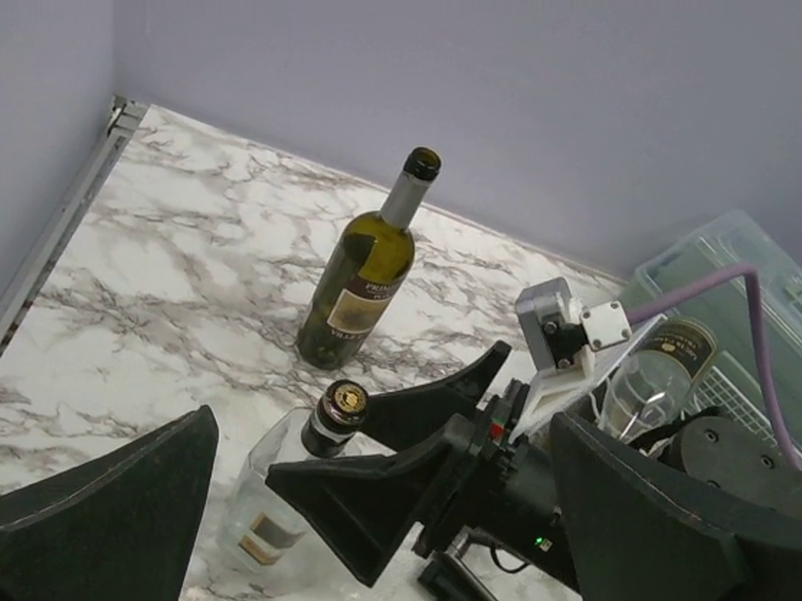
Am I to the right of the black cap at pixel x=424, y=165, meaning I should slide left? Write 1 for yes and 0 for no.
0
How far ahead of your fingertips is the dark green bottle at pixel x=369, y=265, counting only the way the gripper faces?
about 32.1 cm
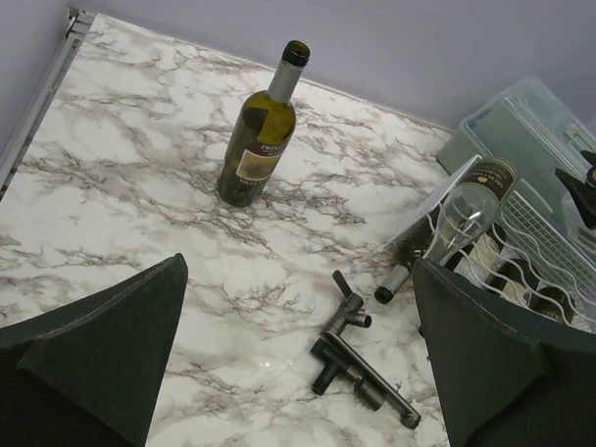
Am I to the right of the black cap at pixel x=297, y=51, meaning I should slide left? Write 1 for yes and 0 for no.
1
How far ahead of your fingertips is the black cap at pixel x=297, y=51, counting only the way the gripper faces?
about 31.9 cm
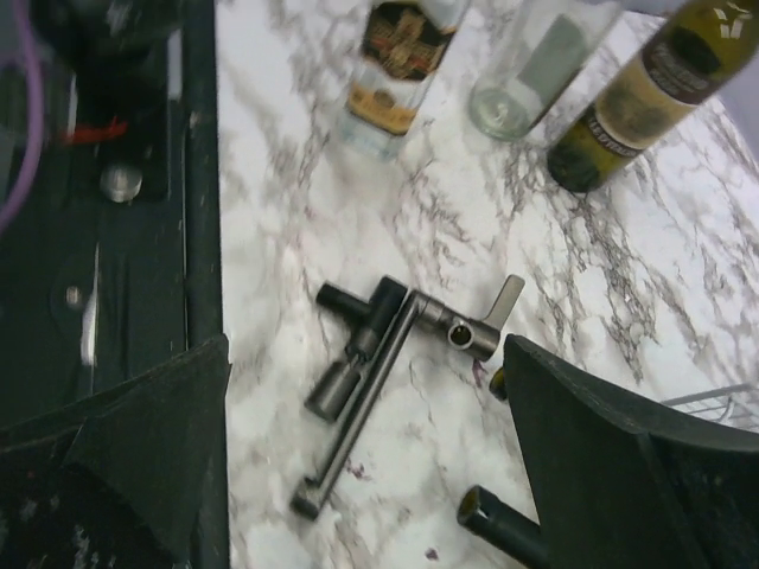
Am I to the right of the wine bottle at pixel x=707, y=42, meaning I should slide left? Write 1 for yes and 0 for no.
0
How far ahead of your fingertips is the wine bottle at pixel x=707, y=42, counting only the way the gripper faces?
about 29.0 cm
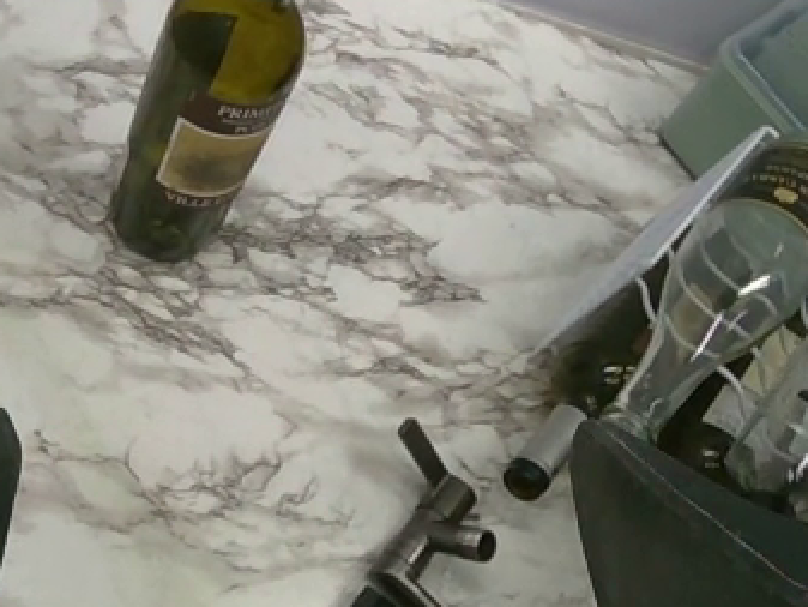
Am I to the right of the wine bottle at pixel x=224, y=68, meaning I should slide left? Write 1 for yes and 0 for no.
1
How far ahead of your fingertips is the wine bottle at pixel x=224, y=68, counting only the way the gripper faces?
about 31.8 cm
